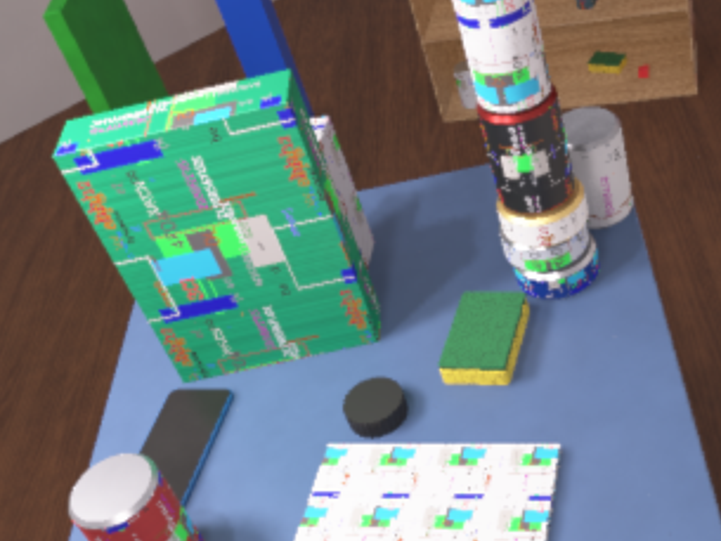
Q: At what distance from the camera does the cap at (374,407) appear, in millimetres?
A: Estimated at 996 millimetres.
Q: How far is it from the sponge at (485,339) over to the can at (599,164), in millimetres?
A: About 217 millimetres.
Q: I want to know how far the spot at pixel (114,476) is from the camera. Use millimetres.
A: Depth: 899 millimetres.
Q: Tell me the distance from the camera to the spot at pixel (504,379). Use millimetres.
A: Somewhere near 990 millimetres.
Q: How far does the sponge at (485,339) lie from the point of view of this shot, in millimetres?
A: The depth is 1014 millimetres.
